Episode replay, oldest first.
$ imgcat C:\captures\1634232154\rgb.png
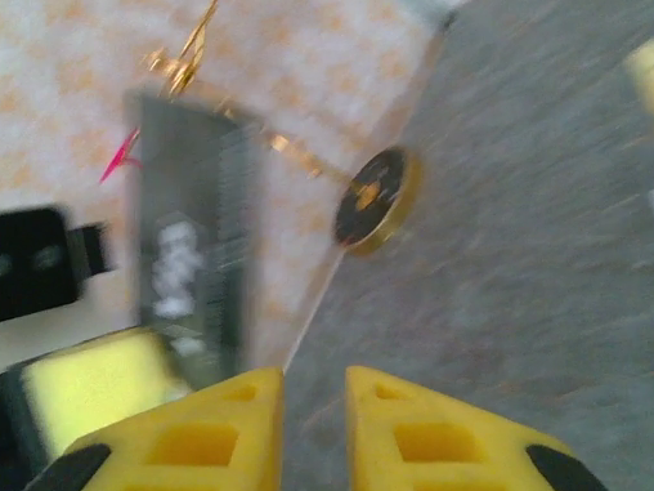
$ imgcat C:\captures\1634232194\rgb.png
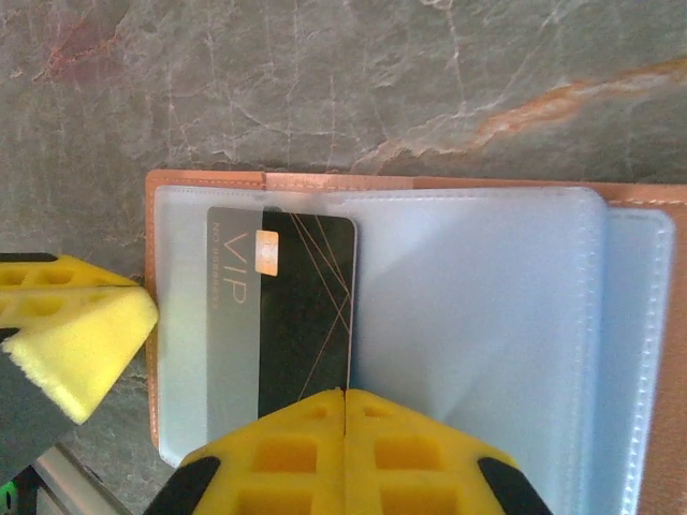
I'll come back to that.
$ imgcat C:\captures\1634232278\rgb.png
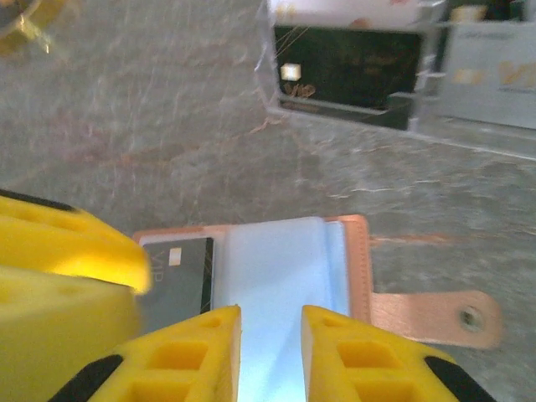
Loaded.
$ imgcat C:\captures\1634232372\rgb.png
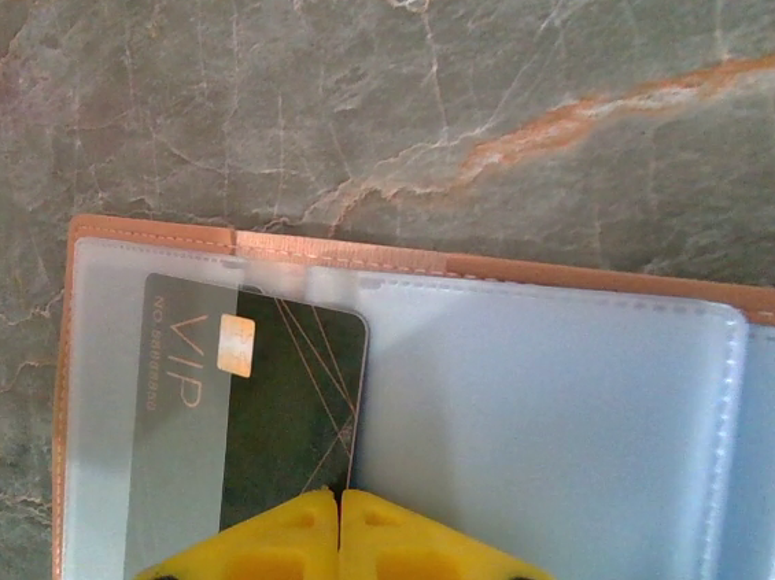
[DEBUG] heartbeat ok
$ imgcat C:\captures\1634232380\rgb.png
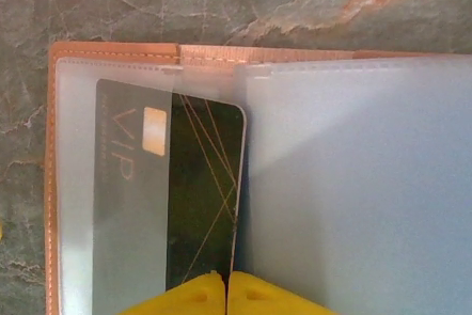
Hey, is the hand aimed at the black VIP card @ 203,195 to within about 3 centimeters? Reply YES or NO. YES
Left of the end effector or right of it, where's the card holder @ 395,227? right
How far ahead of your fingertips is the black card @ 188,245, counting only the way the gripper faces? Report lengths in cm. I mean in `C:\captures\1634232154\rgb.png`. 3 centimeters
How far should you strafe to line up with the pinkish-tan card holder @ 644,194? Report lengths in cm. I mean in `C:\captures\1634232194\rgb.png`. right by 5 centimeters
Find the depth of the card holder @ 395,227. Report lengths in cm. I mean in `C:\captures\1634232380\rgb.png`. 8 centimeters
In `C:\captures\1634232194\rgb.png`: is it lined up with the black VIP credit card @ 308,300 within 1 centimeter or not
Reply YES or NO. NO
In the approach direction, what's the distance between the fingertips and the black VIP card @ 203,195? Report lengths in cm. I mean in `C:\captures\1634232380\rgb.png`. 2 centimeters
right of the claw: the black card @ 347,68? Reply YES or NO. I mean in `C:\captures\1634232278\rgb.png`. YES
